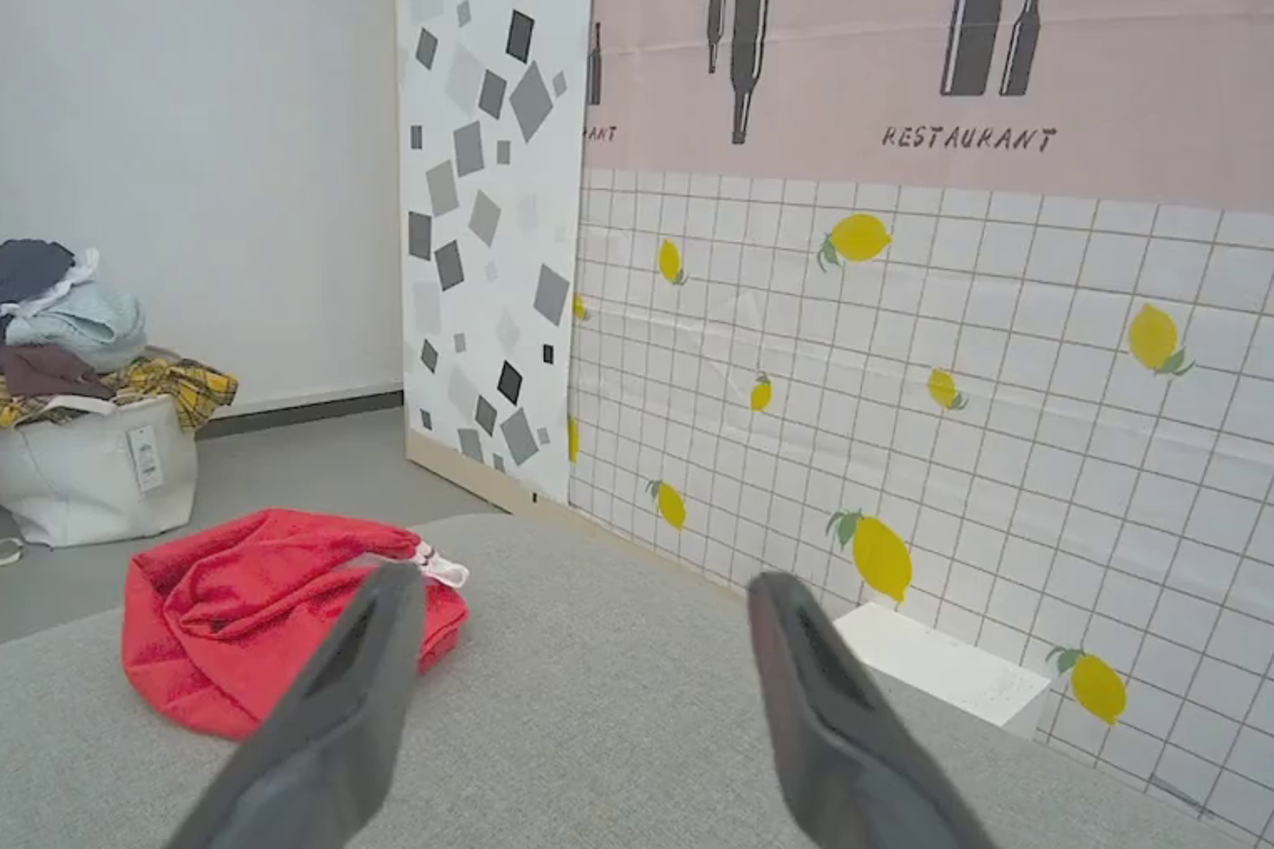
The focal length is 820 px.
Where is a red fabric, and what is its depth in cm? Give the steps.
Position in the image: (240, 591)
Edge pixels: (144, 698), (313, 514)
Span in the image = sqrt((313 - 144)^2 + (698 - 514)^2) = 250 px
Actual span: about 12.8 cm
Distance from the camera = focal length * actual span / span in the image = 820 * 12.8 / 250 = 42.0 cm
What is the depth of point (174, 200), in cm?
173.5
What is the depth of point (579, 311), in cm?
130.0
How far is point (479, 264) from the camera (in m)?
1.473
